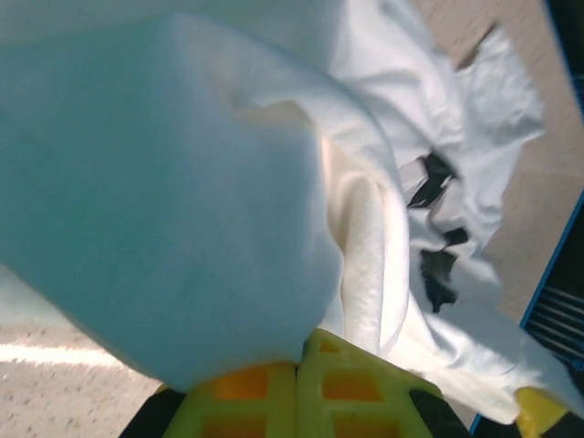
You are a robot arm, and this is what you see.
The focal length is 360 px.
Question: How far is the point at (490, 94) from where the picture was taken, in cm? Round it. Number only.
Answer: 37

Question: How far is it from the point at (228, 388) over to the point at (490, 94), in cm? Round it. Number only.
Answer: 41

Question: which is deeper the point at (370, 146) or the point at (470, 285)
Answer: point at (470, 285)

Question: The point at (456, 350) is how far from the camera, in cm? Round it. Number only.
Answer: 33

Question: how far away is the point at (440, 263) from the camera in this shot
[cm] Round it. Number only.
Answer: 36

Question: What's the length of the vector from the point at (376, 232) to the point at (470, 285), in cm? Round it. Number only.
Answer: 32

